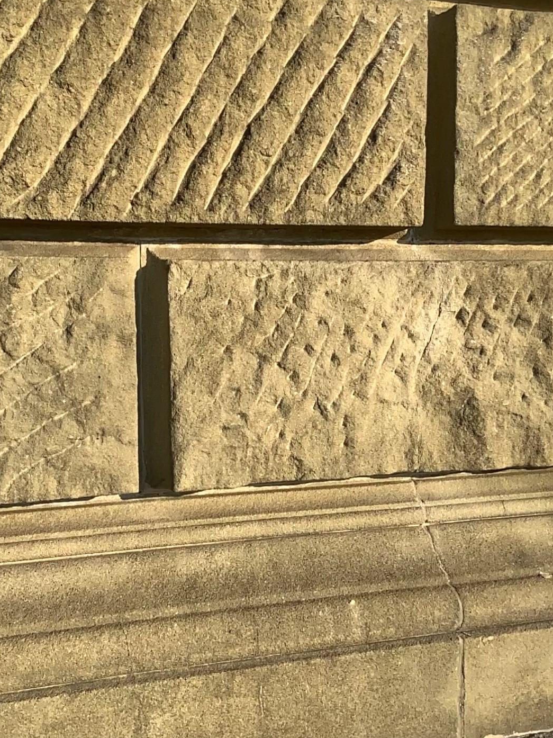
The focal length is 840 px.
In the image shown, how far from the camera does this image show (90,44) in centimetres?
147

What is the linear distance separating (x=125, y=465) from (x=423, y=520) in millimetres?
662

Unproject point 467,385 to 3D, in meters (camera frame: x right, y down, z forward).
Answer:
(0.40, 0.03, 1.78)

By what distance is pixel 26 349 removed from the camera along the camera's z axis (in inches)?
57.8

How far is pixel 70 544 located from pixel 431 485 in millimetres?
788

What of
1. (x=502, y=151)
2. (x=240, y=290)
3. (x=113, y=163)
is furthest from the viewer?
(x=502, y=151)

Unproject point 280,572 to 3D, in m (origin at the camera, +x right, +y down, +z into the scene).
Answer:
(0.01, 0.40, 1.67)

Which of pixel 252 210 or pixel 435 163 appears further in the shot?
pixel 435 163

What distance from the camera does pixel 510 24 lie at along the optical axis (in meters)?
1.75

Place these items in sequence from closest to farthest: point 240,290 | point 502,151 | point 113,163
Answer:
1. point 113,163
2. point 240,290
3. point 502,151

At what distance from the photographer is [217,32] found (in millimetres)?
1542

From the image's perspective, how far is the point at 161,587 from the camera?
1.58 metres

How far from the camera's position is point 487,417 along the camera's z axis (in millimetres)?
1800

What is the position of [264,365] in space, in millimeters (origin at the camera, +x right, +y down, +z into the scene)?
(-23, -6, 1624)

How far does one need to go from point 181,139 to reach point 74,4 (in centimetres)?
29

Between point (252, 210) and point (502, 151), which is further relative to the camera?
point (502, 151)

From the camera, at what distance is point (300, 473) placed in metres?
1.67

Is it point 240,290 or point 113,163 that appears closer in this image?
point 113,163

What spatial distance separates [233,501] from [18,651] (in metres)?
0.50

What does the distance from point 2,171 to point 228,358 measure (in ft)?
1.72

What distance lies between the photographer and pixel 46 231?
148 centimetres

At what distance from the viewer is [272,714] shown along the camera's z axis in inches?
61.7

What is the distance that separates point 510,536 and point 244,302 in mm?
779
